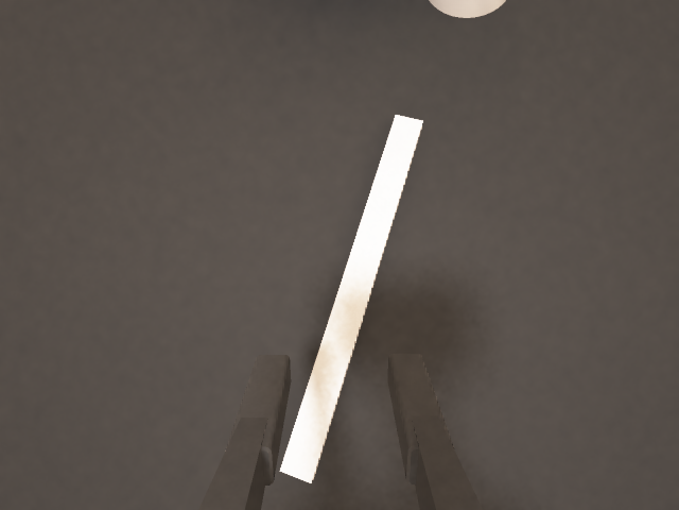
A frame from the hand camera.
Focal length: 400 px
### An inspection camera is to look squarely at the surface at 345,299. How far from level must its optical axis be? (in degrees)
90 deg

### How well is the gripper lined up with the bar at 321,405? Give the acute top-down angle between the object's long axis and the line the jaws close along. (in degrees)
71 deg

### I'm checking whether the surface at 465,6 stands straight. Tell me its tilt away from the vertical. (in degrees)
0 deg

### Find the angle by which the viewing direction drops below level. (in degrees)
75 deg

